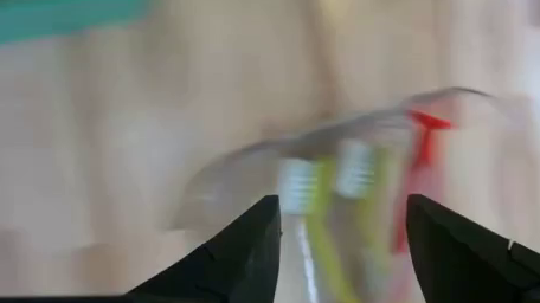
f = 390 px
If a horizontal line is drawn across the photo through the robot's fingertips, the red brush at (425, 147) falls above it.
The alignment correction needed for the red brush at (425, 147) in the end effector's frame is 8 centimeters to the right and 5 centimeters down.
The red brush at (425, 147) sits 21 centimeters from the gripper's fingertips.
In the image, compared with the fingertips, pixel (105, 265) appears lower.
